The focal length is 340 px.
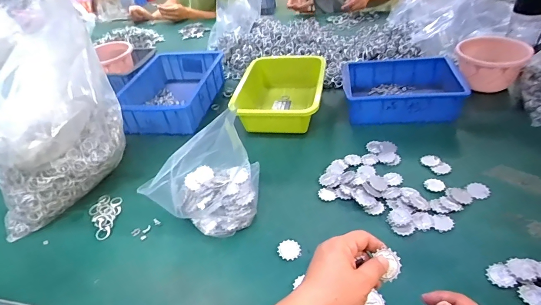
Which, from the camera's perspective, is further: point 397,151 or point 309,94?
point 309,94

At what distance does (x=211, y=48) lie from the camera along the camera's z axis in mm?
1138

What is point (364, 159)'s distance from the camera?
25.99 inches

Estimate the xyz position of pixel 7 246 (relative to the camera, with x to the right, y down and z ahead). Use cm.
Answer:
(-45.6, 16.3, 60.0)

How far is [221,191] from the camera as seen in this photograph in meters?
0.57

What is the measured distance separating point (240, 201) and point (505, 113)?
0.60m

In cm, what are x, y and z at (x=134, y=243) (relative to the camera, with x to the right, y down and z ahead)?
(-22.5, 15.0, 56.9)

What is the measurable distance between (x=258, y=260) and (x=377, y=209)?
0.21m

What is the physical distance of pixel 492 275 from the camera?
456 mm

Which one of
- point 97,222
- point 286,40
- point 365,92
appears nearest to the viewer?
point 97,222

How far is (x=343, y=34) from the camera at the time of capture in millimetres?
1079

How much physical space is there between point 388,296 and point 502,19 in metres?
0.75

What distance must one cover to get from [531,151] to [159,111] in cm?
76.7

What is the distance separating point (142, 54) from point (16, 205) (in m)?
0.62

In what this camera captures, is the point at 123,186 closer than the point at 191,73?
Yes

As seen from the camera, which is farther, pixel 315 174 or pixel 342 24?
pixel 342 24

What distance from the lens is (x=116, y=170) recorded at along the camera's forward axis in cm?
71.8

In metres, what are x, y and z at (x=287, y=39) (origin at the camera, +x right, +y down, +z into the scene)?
(0.047, -0.313, 0.957)

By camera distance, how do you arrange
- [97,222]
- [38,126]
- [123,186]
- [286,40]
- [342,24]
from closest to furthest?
1. [38,126]
2. [97,222]
3. [123,186]
4. [286,40]
5. [342,24]

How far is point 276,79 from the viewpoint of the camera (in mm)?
941

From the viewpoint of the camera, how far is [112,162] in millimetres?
656

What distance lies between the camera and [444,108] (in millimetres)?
702

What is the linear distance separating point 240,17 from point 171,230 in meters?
0.84
